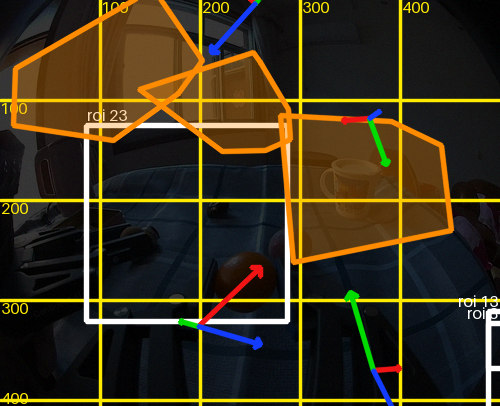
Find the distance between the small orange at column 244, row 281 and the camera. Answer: 9.9 centimeters
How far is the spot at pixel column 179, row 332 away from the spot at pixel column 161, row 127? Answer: 159.0 centimeters
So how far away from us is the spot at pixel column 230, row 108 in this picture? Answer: 194.8 centimeters
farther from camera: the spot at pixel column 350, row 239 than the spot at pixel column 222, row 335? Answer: yes
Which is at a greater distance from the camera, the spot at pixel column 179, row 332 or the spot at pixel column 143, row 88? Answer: the spot at pixel column 143, row 88
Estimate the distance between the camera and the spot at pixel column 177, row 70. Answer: 122.6 centimeters
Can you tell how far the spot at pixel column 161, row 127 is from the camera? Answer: 132.0 centimeters
